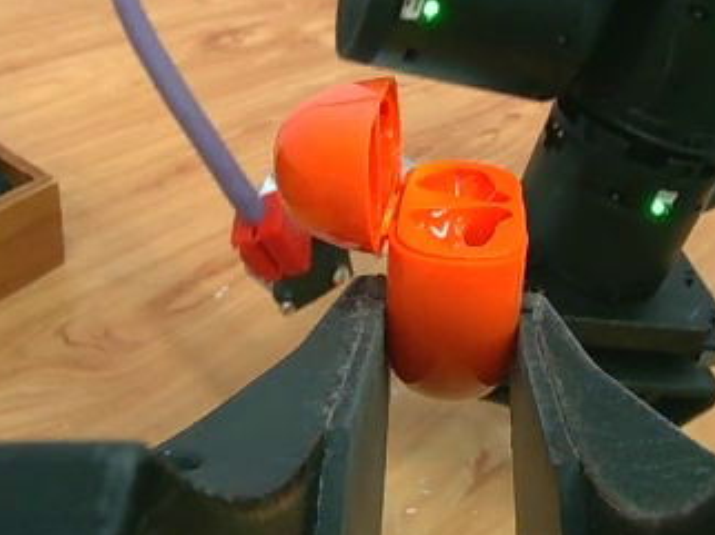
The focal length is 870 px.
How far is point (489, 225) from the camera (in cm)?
12.7
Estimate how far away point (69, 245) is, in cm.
41.7
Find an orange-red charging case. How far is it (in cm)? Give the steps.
Pixel: (449, 223)
Opposite edges: (333, 89), (509, 358)
Size in the image = √((509 − 333)² + (358 − 89)²) = 321 px
Physical size ≈ 4.8 cm
Depth = focal length × physical size / size in the image = 870 × 4.8 / 321 = 13.0 cm
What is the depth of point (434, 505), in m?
0.339
